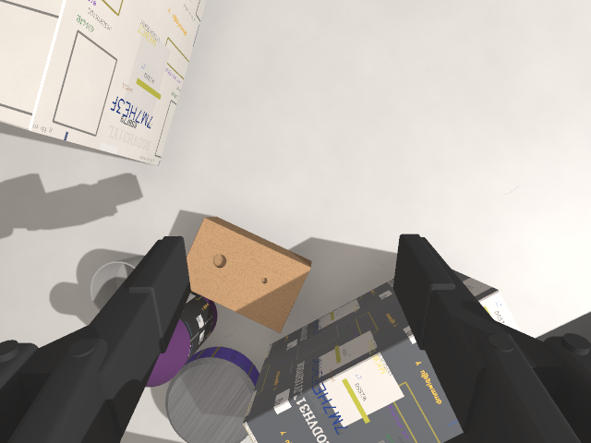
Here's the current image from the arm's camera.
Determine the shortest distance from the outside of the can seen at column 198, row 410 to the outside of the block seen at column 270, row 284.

5 cm

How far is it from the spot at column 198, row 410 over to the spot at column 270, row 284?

13 cm

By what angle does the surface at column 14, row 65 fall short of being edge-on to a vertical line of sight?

90 degrees

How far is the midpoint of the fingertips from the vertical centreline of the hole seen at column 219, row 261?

8 cm

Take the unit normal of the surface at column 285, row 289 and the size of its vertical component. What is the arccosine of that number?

0 degrees

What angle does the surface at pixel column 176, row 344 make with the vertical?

30 degrees

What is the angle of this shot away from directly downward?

4 degrees

